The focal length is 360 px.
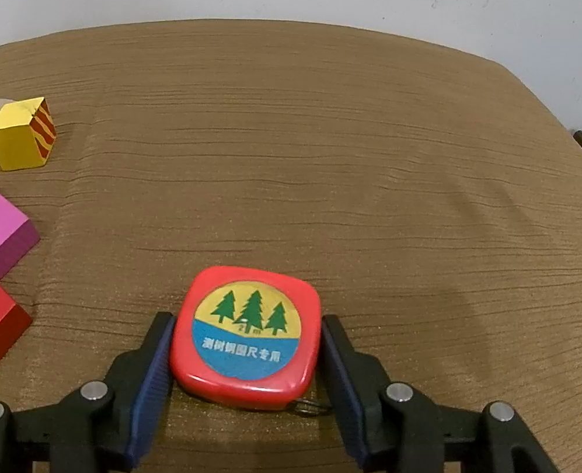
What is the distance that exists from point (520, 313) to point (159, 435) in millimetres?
160

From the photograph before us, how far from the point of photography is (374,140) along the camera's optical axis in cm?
20.5

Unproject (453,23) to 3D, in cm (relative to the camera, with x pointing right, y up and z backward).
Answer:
(20.3, 24.8, -34.1)

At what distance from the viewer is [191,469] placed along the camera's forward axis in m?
0.092

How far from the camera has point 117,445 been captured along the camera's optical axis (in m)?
0.061

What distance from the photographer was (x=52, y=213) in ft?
0.470

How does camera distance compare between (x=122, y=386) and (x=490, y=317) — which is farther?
(x=490, y=317)

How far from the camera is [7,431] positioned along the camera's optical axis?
5.2cm

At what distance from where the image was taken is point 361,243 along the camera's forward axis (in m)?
0.156

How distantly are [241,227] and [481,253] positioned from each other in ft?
0.387

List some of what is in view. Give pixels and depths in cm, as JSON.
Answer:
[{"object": "yellow cube", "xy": [20, 132], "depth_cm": 14.3}, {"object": "red square tape measure", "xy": [245, 338], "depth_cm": 10.3}]

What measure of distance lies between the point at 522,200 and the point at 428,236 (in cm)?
9.1

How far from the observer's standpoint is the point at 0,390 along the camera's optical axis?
0.091 metres

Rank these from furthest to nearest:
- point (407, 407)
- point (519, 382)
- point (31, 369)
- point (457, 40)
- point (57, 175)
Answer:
1. point (457, 40)
2. point (57, 175)
3. point (519, 382)
4. point (31, 369)
5. point (407, 407)

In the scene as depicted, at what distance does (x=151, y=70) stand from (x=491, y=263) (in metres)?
0.256

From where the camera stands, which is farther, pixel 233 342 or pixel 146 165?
pixel 146 165

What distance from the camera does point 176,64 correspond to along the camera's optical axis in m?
0.241

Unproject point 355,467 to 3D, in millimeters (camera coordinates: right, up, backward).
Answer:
(23, -75, -98)
